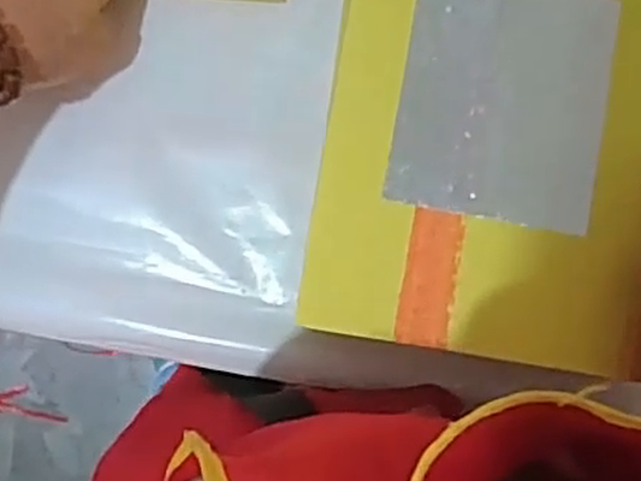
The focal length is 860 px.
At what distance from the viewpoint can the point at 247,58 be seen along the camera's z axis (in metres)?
0.438

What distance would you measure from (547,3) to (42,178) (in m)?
0.250

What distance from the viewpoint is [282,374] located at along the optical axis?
1.390ft

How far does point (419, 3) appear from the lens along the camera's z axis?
36.7 centimetres

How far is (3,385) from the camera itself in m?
1.307

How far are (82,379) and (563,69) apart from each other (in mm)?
1086

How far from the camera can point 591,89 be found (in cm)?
36.7

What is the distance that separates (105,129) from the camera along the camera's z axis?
434mm

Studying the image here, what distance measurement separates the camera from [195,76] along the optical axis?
43.8 centimetres

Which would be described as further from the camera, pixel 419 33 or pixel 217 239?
pixel 217 239

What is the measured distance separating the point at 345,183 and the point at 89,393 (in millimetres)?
1044

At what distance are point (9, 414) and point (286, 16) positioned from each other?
3.414 feet

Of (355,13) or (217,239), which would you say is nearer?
(355,13)

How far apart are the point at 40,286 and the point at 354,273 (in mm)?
160

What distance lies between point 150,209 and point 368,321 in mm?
139

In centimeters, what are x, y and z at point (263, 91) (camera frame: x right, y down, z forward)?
(-2.7, -7.5, 43.9)

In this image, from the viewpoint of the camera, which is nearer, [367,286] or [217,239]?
[367,286]

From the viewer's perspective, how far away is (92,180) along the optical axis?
433mm

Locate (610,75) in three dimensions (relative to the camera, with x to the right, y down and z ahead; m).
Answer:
(0.128, -0.073, 0.367)

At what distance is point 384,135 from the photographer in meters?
0.365

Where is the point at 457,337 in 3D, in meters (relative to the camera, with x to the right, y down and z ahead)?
(0.059, 0.041, 0.361)
